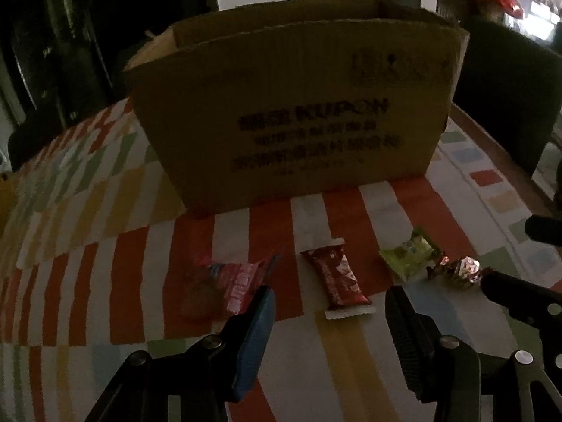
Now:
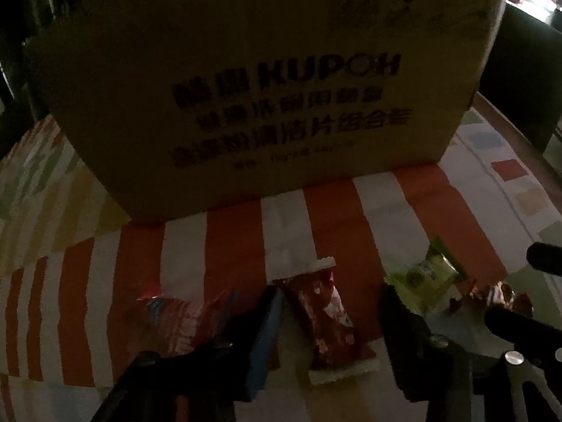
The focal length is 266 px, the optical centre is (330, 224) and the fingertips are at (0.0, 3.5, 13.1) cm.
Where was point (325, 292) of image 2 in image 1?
[337, 257]
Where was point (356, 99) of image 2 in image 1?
[359, 128]
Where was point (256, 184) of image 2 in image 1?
[289, 186]
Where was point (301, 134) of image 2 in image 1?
[323, 151]
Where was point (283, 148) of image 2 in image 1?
[309, 161]
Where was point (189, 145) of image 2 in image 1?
[245, 157]
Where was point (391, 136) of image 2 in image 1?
[386, 155]
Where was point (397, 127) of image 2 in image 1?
[389, 148]
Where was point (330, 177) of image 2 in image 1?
[342, 184]
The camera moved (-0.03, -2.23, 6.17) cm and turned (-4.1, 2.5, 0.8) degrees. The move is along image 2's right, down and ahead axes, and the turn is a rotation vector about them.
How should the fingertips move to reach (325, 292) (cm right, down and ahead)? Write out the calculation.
Same point in image 1: (337, 257)
Lens distortion: small
With the camera's turn undone = (337, 257) rotated by (4.1, -2.5, -0.8) degrees = (326, 238)
Disparity in y = 238 - 292 = -54 px
Pixels from centre = 238 - 224 = 14 px
Depth = (focal length * move down - pixels from centre * move ahead) / disparity = (266 * (-2.23) - 14 * 6.17) / (-54) = (-593.18 - 86.38) / (-54) = -679.56 / (-54) = 12.6 cm
Right of the camera = (x - centre x) * depth / focal length = (325 - 330) * 12.6 / 266 = -0.2 cm
Down from the camera = (y - centre y) * depth / focal length = (292 - 224) * 12.6 / 266 = 3.2 cm
Offset = (right, down, depth) - fingertips = (-0.2, 3.2, 12.6) - (0.0, 3.5, 13.1) = (-0.2, -0.3, -0.5) cm
Between the fingers? yes
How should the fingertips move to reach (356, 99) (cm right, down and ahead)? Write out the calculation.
Same point in image 1: (359, 128)
Lens distortion: too large to triangulate
Estimated depth ≈ 12.1 cm
Right of the camera ≈ 1.3 cm
Down from the camera ≈ -6.2 cm
Offset = (right, down, depth) - fingertips = (1.3, -6.2, 12.1) - (0.0, 3.5, 13.1) = (1.3, -9.7, -1.0) cm
Between the fingers? no
